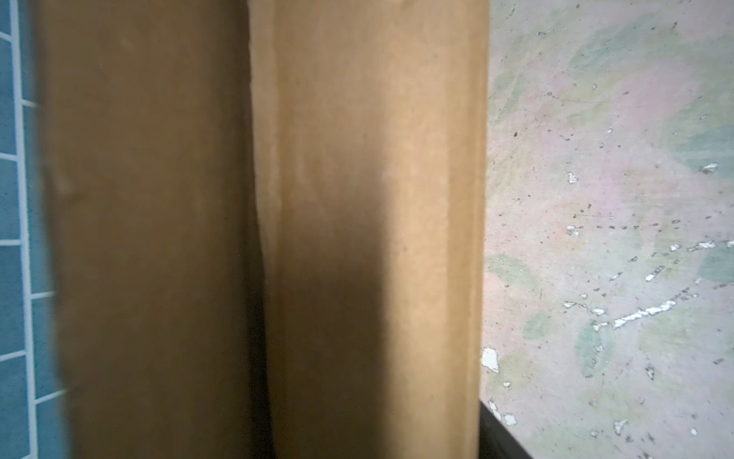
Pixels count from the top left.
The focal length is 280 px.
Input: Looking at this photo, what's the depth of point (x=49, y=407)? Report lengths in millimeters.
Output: 344 mm
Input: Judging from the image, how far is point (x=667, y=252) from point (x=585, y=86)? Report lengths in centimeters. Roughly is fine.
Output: 11 cm
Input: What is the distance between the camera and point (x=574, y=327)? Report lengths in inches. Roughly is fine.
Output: 7 in
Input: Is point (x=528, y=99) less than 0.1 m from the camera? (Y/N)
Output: N
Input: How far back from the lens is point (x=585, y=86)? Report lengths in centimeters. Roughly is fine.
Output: 18 cm
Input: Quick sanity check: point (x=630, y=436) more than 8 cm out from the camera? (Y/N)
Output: Y
